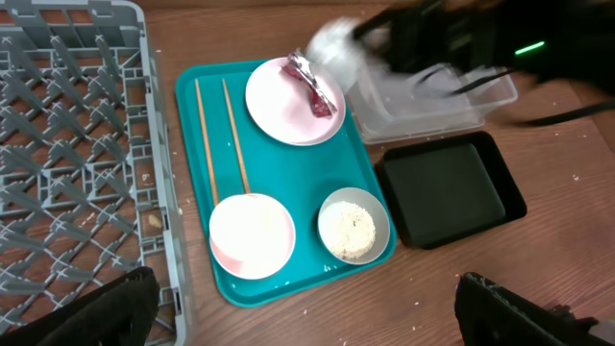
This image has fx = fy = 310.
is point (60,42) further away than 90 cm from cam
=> No
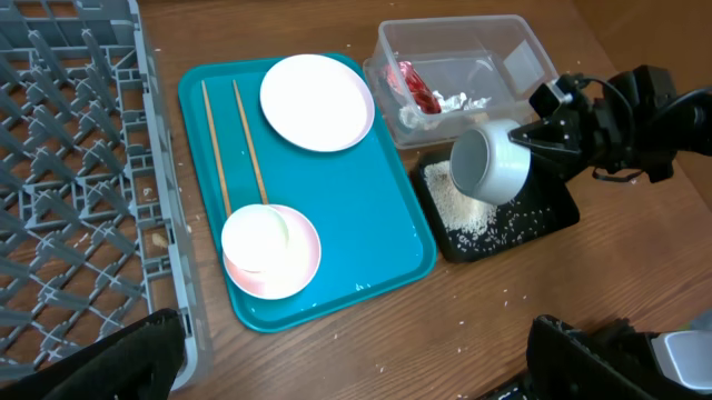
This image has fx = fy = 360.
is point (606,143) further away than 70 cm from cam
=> No
